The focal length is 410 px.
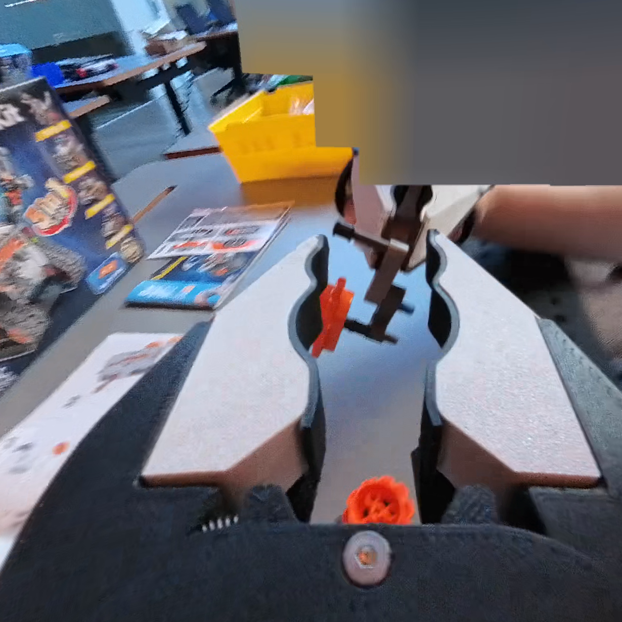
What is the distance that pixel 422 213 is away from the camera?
0.166m

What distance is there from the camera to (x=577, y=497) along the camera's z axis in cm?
5.7

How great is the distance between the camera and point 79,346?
470mm

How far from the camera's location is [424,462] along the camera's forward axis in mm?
253

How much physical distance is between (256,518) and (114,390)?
0.373 meters

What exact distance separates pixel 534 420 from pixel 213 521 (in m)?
0.054

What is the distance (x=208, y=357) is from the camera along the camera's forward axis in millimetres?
90

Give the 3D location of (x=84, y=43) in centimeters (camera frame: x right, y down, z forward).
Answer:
(-266.5, -328.5, 521.0)

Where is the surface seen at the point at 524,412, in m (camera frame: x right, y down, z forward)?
(0.038, 0.018, 0.069)

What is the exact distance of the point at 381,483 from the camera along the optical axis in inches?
9.74

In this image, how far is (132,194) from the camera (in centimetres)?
81.1

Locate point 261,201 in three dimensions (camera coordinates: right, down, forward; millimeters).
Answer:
(-69, -175, 643)

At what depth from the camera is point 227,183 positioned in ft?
2.445

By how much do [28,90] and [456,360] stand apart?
532 millimetres

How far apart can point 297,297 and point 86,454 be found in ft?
0.165

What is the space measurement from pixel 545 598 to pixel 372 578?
2.1cm

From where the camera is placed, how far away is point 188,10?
4496mm

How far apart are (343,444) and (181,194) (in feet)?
1.973
